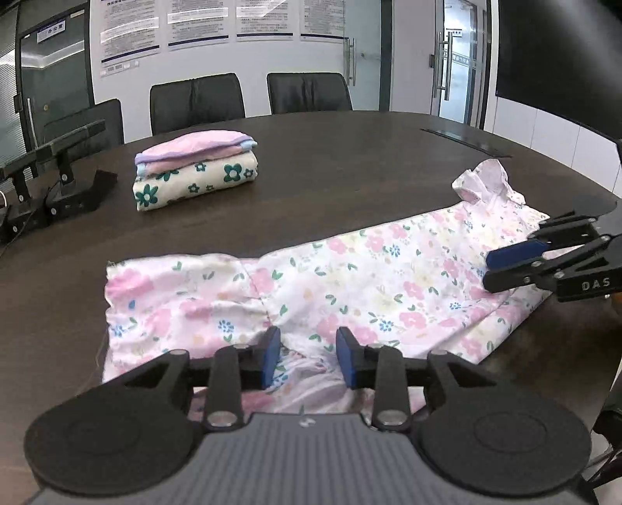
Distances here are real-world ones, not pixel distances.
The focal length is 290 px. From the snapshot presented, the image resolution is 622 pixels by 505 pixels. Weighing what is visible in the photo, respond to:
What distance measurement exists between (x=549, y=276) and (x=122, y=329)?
254 mm

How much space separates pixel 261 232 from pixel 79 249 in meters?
0.230

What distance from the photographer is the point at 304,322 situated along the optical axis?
16.7cm

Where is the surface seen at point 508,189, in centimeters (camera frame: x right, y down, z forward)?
(30.6, -11.5, 36.4)

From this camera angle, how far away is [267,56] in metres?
2.548

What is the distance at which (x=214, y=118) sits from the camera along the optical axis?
4.269 ft

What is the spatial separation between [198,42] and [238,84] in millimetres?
1687

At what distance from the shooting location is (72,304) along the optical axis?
0.202 metres

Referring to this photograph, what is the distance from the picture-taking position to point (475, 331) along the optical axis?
16.8cm

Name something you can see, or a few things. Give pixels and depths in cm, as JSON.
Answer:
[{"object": "dark table", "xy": [349, 162], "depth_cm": 47.8}, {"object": "pink floral garment", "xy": [349, 280], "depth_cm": 19.1}]

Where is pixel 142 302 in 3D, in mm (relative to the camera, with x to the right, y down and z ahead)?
(-85, 19, 131)

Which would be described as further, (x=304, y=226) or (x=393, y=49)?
(x=393, y=49)

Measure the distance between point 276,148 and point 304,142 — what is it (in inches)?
3.16

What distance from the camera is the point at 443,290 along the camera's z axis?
0.200 metres

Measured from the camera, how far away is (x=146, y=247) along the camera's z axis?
27.2 centimetres

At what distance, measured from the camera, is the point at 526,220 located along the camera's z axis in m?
0.315

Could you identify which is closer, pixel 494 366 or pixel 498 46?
pixel 494 366

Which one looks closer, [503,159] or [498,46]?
[503,159]
